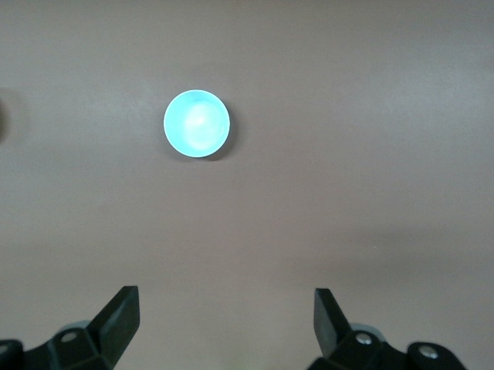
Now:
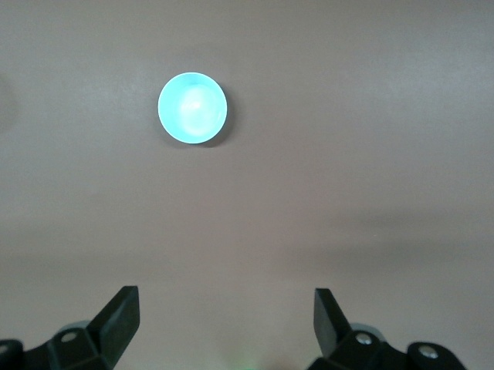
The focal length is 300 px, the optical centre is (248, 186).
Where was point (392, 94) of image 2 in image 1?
[388, 110]
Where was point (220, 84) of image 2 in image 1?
[223, 101]
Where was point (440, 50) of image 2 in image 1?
[432, 69]
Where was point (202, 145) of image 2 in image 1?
[206, 158]
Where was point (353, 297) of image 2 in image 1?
[354, 308]
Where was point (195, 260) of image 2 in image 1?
[198, 270]
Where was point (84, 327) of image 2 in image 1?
on the gripper
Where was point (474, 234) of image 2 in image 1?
[471, 245]
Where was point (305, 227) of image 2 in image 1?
[305, 238]
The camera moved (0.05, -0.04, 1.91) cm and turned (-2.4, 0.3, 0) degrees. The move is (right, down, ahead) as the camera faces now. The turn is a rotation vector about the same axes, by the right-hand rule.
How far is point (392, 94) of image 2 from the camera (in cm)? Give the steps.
In image 1: (388, 110)
Lens distortion: small
Without the rotation = (388, 110) rotated by (2.4, -0.3, 0) degrees = (388, 97)
Parallax in x = 388 - 392 = -4 px, too small to triangulate
Depth: about 53.4 cm
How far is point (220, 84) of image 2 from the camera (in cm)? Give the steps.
In image 1: (223, 101)
Lens distortion: small
Without the rotation = (223, 101) rotated by (2.4, -0.3, 0) degrees = (221, 87)
Parallax in y = 87 - 84 = 3 px, too small to triangulate
Depth: about 54.2 cm
